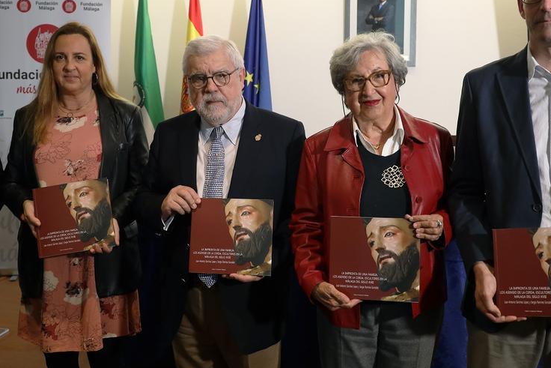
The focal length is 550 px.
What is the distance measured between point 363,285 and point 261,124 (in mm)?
559

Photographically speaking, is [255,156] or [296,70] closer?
[255,156]

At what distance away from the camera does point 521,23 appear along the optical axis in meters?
3.97

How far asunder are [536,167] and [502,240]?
0.64 ft

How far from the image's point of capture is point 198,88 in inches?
63.7

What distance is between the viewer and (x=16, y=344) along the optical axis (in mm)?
3006

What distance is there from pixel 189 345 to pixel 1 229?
2530 mm

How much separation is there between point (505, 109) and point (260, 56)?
293cm

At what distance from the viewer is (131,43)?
4.53 metres

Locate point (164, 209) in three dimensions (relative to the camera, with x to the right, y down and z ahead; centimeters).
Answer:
(-33, 7, 162)

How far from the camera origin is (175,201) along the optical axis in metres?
1.58

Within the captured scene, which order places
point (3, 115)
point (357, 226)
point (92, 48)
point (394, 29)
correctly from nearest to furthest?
point (357, 226) → point (92, 48) → point (3, 115) → point (394, 29)

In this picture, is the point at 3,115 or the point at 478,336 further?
the point at 3,115

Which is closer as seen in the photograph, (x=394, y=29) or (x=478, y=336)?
(x=478, y=336)

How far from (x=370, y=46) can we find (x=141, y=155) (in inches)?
33.3

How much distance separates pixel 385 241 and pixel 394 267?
7 cm

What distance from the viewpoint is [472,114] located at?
4.78ft

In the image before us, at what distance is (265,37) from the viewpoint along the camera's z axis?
167 inches

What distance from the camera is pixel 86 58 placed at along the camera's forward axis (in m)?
1.78

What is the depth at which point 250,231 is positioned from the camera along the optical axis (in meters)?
1.54

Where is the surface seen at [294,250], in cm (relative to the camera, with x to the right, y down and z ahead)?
(5, 19, 159)

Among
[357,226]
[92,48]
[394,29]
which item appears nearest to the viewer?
[357,226]

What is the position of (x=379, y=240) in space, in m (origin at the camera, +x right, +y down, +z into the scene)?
(0.26, 0.14, 1.44)
